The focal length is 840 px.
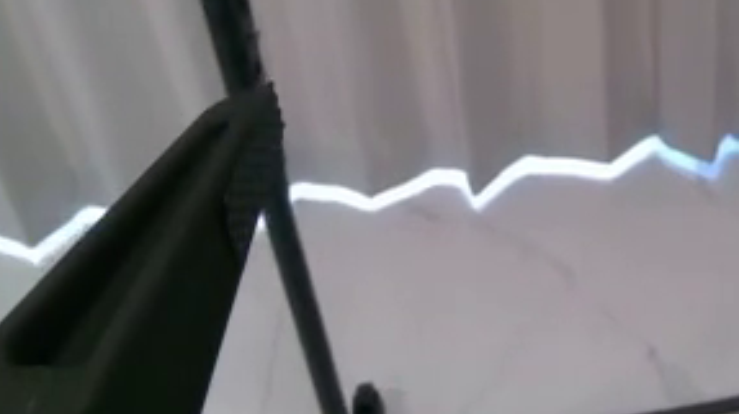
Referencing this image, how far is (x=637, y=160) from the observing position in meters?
1.513

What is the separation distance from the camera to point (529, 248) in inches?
53.52

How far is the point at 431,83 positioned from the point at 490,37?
0.461 feet

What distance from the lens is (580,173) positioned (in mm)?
1514

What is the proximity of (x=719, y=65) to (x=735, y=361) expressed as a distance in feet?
1.888

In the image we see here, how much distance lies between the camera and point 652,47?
4.614 ft

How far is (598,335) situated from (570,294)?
9.9 cm

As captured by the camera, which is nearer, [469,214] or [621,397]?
[621,397]

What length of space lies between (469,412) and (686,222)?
0.517 meters

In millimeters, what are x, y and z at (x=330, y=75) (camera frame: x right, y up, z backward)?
(-58, 223, -1441)

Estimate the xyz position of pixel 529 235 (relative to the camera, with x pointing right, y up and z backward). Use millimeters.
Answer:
(273, -50, -1392)

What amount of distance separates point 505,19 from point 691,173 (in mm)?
451

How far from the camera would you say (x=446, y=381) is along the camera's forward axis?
115.9cm

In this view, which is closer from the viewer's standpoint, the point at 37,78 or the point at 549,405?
the point at 549,405

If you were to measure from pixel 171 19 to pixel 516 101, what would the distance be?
0.605m

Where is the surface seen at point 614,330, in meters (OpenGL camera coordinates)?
(0.354, -0.180, -1.175)

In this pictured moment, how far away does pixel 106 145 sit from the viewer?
163.5 cm

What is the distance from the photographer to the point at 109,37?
151.6 centimetres

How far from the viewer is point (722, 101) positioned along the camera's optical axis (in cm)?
143.1

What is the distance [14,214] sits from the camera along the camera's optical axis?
164.7cm
